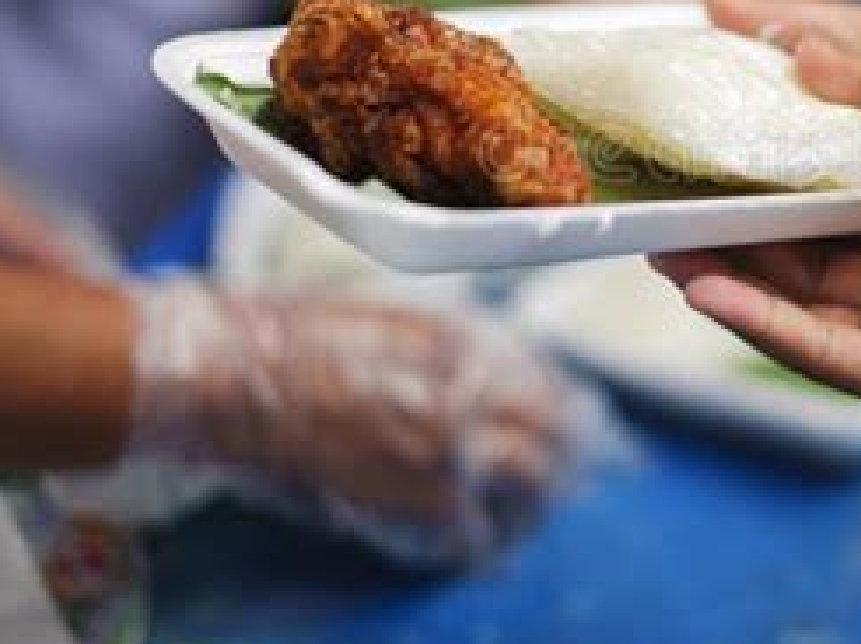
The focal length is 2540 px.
**Question:** Say which is more distant from the camera: the blurred background plate located at (694, 365) or the green leaf on tray located at (596, 155).
**Answer:** Looks like the blurred background plate.

**Question:** Is the transparent plastic glove located at (355, 414) or the white foam tray located at (509, 229) the nearer one?
**Answer:** Pretty sure it's the white foam tray.

**Question:** How far does the fried chicken piece lie from the point of view of this shot in centimetres?
**Answer:** I'd estimate 58.1 cm.

